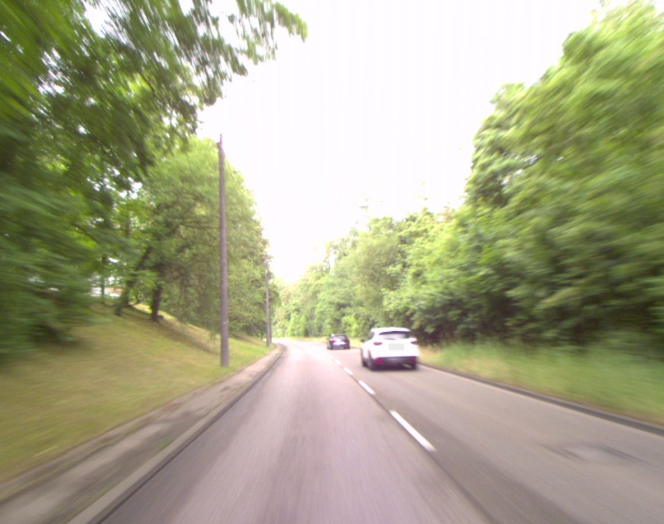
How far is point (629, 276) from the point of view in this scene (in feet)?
32.9

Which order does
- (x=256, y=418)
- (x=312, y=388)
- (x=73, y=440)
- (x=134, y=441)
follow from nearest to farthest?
(x=73, y=440), (x=134, y=441), (x=256, y=418), (x=312, y=388)

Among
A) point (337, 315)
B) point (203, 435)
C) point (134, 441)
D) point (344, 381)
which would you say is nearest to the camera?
point (134, 441)

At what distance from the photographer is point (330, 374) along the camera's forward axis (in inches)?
771

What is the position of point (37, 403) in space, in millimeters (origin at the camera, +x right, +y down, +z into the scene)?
(-4856, 2325, 7986)

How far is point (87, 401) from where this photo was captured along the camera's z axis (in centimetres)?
922

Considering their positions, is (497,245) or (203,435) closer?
(203,435)

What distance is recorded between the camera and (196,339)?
28.8m

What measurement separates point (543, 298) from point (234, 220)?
18909mm

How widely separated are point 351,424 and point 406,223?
1066 inches

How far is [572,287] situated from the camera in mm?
12689

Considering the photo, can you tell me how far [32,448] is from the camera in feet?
19.9

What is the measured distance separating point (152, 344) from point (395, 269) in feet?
54.7

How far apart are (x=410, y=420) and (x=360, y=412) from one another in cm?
134

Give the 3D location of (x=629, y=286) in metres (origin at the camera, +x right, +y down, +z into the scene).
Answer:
(5.99, 0.54, 10.55)

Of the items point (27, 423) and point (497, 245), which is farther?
point (497, 245)

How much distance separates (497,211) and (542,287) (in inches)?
342

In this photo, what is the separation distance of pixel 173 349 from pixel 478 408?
13.1 m

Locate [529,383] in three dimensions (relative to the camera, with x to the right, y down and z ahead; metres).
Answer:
(4.57, 2.85, 11.76)

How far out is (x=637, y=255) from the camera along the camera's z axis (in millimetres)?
10435

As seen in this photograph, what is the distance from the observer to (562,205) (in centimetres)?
1364

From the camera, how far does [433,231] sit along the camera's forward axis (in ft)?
104

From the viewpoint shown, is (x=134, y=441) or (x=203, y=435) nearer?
(x=134, y=441)
